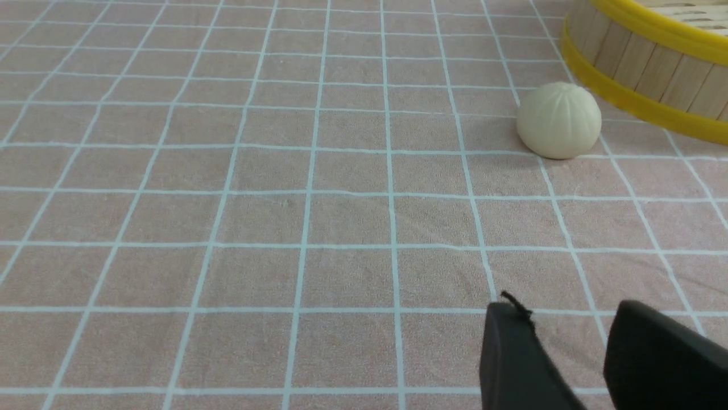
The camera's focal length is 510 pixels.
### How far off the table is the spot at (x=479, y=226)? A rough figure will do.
About 0 inches.

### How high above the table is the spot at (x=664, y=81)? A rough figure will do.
About 1 inch.

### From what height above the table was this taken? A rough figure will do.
About 8 inches.

